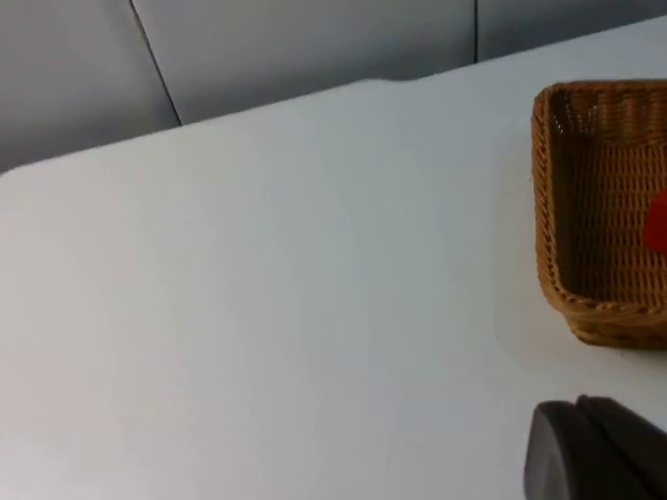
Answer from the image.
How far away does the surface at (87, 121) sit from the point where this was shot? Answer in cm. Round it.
82
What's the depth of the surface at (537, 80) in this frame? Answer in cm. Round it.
74
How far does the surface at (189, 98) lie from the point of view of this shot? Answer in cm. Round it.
82
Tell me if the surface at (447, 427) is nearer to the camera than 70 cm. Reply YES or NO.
YES.
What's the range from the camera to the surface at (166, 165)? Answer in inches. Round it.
29
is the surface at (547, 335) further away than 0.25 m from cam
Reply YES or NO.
YES.
